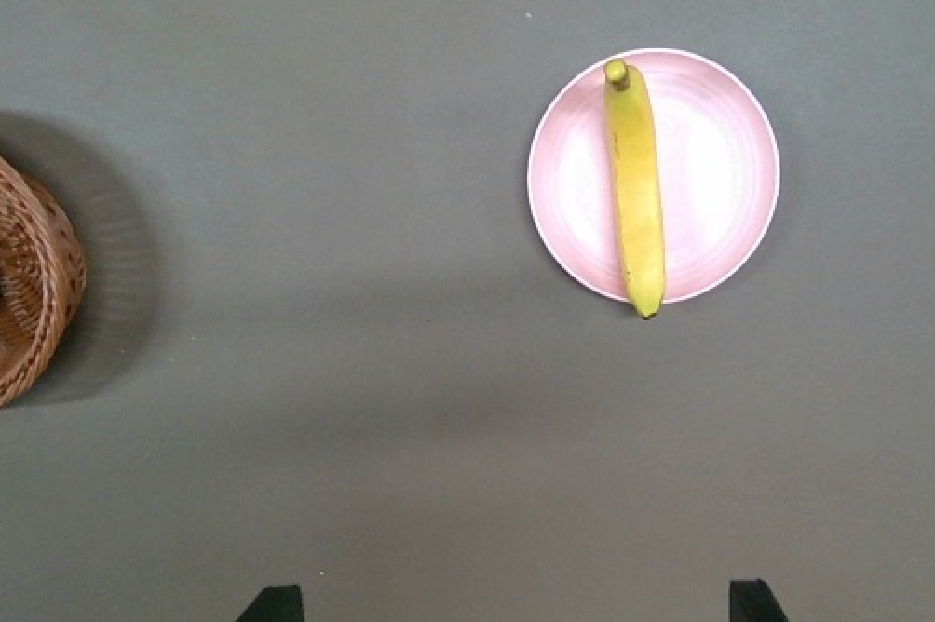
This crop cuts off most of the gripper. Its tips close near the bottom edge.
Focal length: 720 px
lateral correction for the banana at [628, 105] - Right
wrist-cam vertical offset from the gripper axis to the banana at [628, 105] - 0.178 metres up
the banana at [628, 105] forward separation from the gripper tips along the approach axis - 0.367 metres
